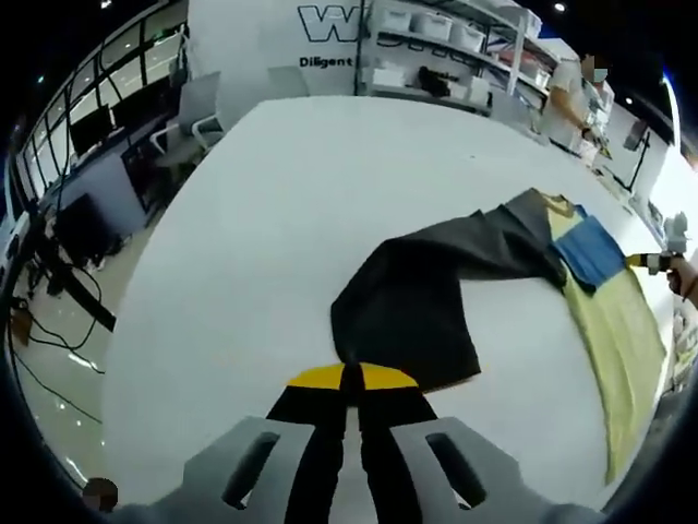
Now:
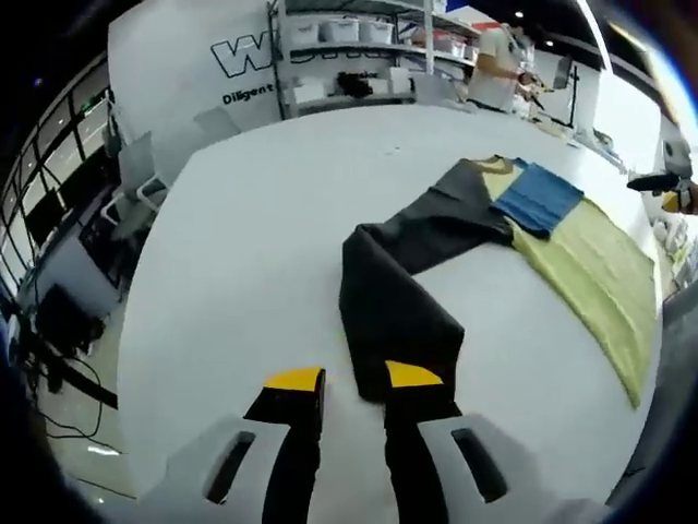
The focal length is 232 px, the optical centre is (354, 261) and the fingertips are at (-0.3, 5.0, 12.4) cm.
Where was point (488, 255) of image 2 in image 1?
[536, 290]
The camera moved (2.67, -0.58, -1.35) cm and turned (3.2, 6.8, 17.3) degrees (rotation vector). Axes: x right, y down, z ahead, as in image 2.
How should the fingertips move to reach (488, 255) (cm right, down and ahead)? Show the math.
Match in image 1: (536, 290)
Lens distortion: too large to triangulate
Depth by eye: about 20.0 cm
Right of the camera: about 13.1 cm
Down from the camera: about -0.6 cm
Offset = (right, down, depth) - fingertips = (13.1, -0.6, 20.0) - (-0.3, 5.0, 12.4) = (13.4, -5.6, 7.6) cm
Between the fingers? no
